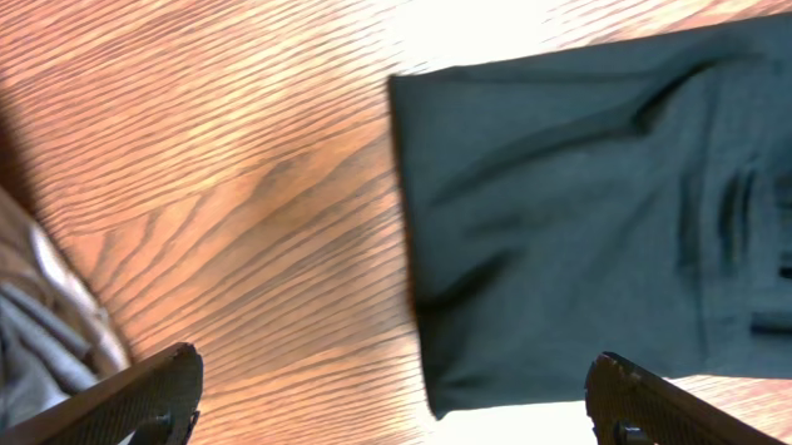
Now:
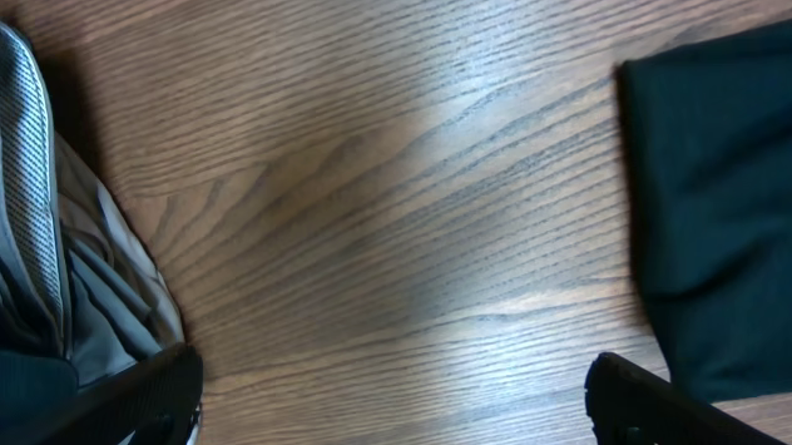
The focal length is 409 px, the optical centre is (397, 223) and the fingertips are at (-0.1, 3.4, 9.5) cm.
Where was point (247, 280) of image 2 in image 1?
[191, 309]
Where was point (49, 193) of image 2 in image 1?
out of view
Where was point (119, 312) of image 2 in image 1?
[54, 353]
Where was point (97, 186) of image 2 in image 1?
[28, 226]
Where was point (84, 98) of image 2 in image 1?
[10, 140]
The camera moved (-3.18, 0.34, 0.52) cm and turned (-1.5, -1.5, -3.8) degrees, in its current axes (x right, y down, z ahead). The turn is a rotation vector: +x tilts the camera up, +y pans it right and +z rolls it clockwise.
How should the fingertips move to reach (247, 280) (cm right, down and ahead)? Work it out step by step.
Same point in image 1: (191, 309)
Lens distortion: small
Corrected for the turn = (191, 309) rotated by (1.5, 1.5, 3.8) degrees = (200, 284)
Parallax in x = 200 − 247 = -47 px
Pixels from centre = 200 − 397 = -197 px
Depth = (focal length × move right − pixels from centre × move ahead) / parallax = (409 × (-3.18) − (-197) × 0.52) / (-47) = (-1300.62 − (-102.44)) / (-47) = -1198.18 / (-47) = 25.5 cm
Right of the camera = (x − centre x) × depth / focal length = (247 − 397) × 25.5 / 409 = -9.4 cm
Down from the camera = (y − centre y) × depth / focal length = (280 − 223) × 25.5 / 409 = 3.6 cm
Offset = (right, down, depth) − fingertips = (-9.4, 3.6, 25.5) − (-0.1, 3.4, 9.5) = (-9.3, 0.2, 16.0) cm
Between the fingers? no
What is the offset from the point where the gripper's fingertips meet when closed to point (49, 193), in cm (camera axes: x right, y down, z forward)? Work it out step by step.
Same point in image 1: out of view, so can't triangulate
Depth ≈ 18.2 cm
Right of the camera ≈ -15.8 cm
Down from the camera ≈ -1.3 cm
Offset = (right, down, depth) − fingertips = (-15.8, -1.3, 18.2) − (-0.1, 3.4, 9.5) = (-15.7, -4.7, 8.7) cm
Between the fingers? no
